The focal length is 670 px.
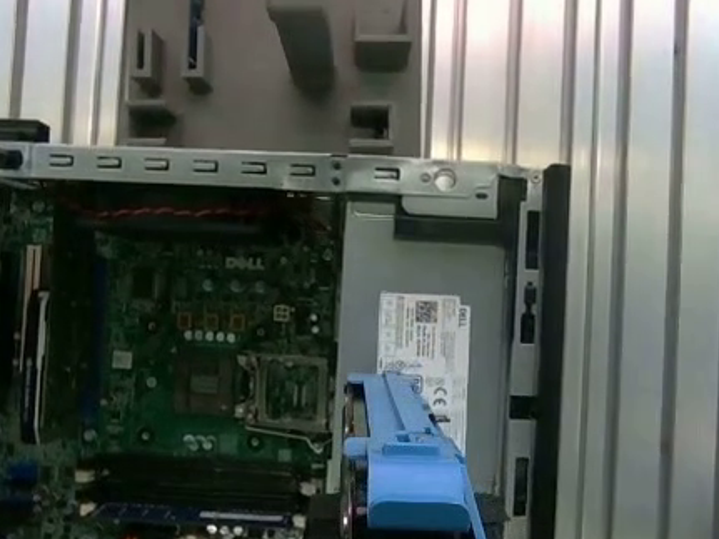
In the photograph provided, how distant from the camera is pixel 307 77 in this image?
0.454m

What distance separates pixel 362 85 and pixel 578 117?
0.512ft

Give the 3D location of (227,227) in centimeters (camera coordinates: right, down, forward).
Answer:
(-6.1, -1.9, 30.8)

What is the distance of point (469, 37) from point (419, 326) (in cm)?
26.2

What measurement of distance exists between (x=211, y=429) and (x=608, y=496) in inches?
11.10

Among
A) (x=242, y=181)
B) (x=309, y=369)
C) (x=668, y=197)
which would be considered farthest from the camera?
(x=668, y=197)

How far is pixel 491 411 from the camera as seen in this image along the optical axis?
0.307 m

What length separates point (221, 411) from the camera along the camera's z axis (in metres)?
0.447

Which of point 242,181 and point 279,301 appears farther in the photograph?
point 279,301

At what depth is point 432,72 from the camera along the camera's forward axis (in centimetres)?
47.7

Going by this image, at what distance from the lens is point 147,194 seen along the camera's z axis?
310 millimetres

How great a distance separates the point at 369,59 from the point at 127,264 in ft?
0.714

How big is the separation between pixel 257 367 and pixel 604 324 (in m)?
0.245

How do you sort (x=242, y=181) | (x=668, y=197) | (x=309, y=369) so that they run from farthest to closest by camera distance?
(x=668, y=197) > (x=309, y=369) > (x=242, y=181)

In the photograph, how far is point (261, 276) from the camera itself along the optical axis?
0.452 metres

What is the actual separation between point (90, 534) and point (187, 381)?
12.3 centimetres

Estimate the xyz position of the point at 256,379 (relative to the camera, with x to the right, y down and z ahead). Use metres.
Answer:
(-0.069, 0.074, 0.445)

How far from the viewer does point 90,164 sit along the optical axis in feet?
0.978

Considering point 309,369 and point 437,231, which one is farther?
point 309,369

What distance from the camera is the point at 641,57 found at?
478 millimetres

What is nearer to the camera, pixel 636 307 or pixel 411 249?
pixel 411 249

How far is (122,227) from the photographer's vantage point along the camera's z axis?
0.329m

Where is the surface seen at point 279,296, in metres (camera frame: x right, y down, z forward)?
(-0.054, 0.018, 0.451)
